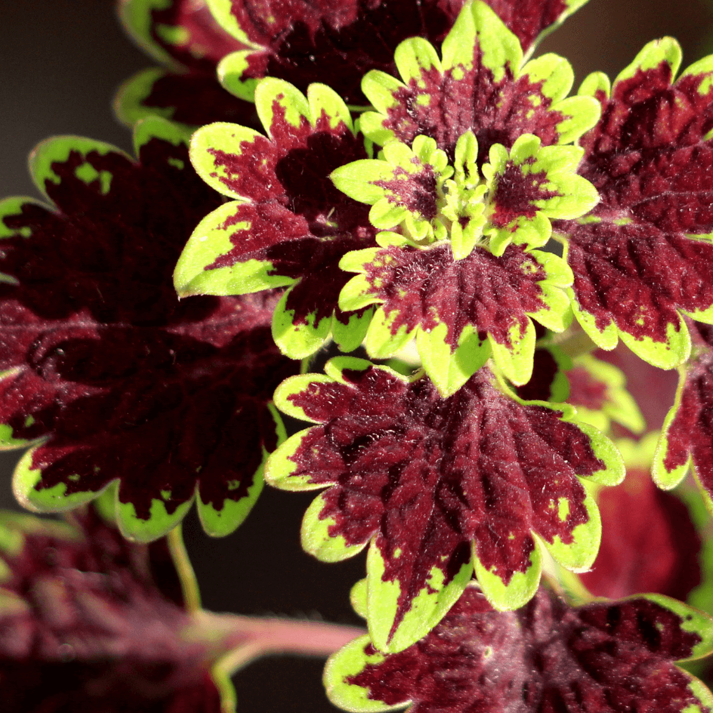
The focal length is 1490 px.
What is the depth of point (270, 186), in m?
0.179
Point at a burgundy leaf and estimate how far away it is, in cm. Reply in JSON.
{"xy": [117, 345], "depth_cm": 19.2}
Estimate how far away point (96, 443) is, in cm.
19.1
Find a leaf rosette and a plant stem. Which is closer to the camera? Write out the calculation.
Leaf rosette: at (465, 200), depth ~ 17.8 cm
Plant stem: at (274, 637), depth ~ 23.7 cm
Compare the depths: 17.8 < 23.7
Closer to the camera: leaf rosette
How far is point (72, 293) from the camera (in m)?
0.193
